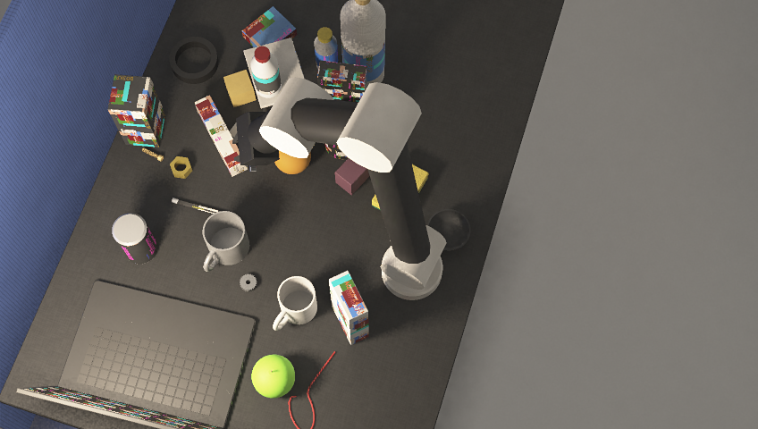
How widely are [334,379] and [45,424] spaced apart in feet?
3.634

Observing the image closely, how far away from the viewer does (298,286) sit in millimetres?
2139

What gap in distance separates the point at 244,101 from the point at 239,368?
56.7cm

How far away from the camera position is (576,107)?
318.7 centimetres

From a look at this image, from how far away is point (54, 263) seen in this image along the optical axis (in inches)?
105.79

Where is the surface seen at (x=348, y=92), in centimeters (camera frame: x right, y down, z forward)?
(-6.1, -24.3, 219.4)

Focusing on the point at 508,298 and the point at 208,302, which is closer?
the point at 208,302

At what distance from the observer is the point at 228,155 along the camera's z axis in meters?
2.223

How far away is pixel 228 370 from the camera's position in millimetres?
2102

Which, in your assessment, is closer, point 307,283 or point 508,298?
point 307,283

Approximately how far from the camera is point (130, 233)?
2080mm

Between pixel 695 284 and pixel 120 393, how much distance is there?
5.390 feet

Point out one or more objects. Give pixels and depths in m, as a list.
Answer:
- mug (224,239): 2.202 m

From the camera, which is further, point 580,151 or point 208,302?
point 580,151

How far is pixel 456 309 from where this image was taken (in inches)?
84.98

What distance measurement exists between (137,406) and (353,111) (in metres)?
0.795

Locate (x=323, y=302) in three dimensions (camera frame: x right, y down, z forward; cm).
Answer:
(-11.0, 17.3, 216.2)

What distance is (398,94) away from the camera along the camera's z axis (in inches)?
63.08
